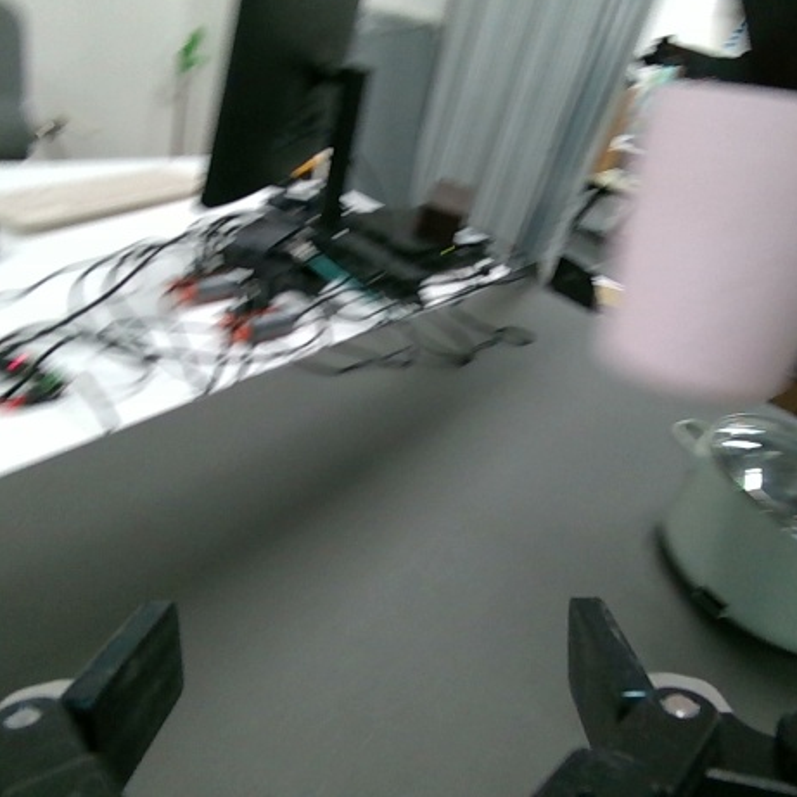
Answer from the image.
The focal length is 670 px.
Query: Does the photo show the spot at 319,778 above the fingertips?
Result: No.
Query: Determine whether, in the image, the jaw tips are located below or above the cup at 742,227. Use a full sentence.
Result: In the image, the jaw tips are below the cup at 742,227.
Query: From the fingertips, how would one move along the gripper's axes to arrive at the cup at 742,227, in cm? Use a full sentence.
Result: Seen from the gripper's frame, the fingertips reach the cup at 742,227 by moving 11.3 cm right, 10.9 cm up and 5.6 cm forward.
